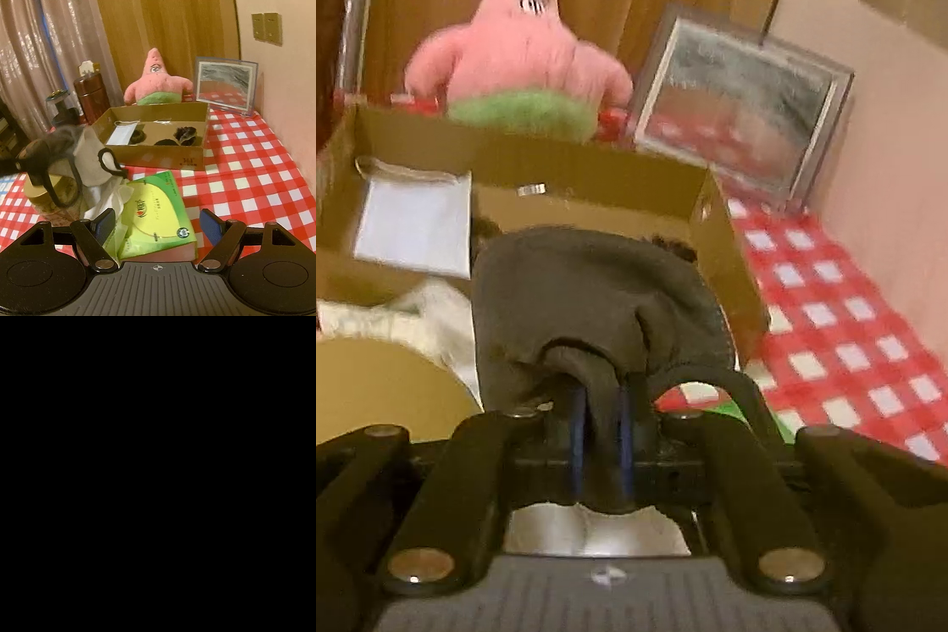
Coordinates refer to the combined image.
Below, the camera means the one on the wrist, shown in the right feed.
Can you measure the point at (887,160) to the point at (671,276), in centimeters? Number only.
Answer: 54.4
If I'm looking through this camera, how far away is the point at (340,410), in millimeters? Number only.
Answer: 203
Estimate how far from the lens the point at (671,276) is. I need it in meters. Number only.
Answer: 0.155
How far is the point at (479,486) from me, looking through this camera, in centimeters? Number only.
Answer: 8.0
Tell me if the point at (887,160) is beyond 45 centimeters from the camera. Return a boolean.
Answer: true
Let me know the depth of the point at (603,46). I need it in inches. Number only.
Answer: 27.8
